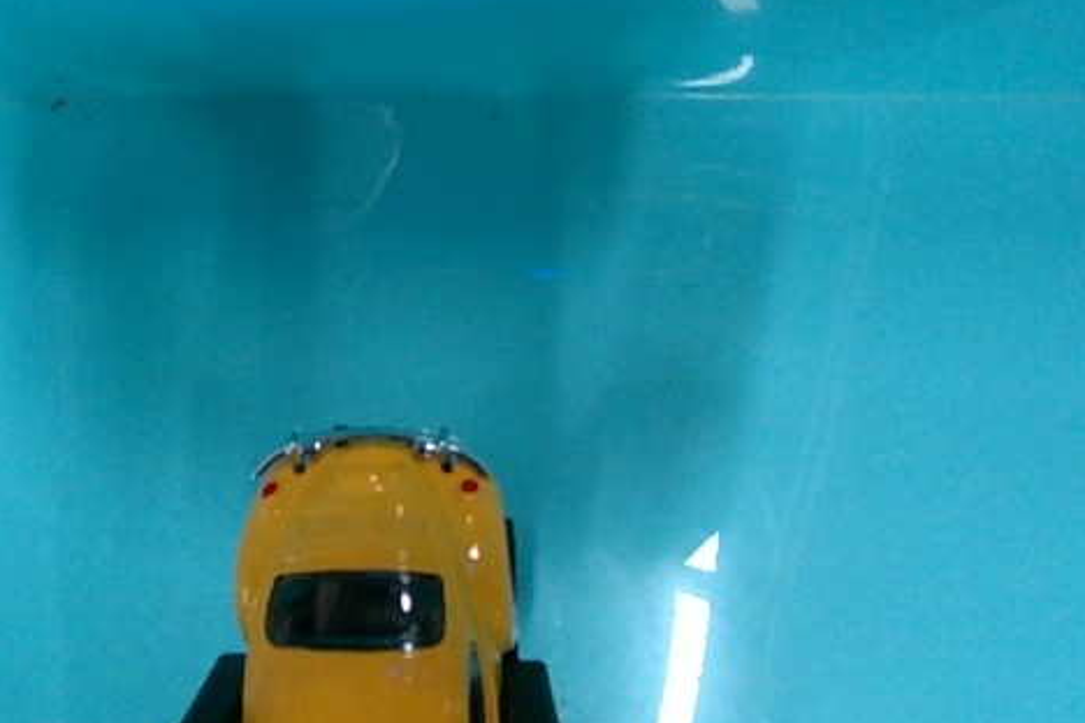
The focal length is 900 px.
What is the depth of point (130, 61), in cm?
15.3
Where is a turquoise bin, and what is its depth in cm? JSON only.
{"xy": [722, 170], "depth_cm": 15.5}
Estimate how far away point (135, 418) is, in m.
0.183
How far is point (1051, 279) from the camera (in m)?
0.152
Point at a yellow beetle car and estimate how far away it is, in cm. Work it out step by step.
Location: (376, 552)
Opposite edges: (247, 683), (502, 680)
Size in pixels = √((502 − 247)² + (683 − 680)²) = 255 px
True size ≈ 4.0 cm
Distance = focal length × true size ÷ size in pixels = 900 × 4.0 ÷ 255 = 14.1 cm
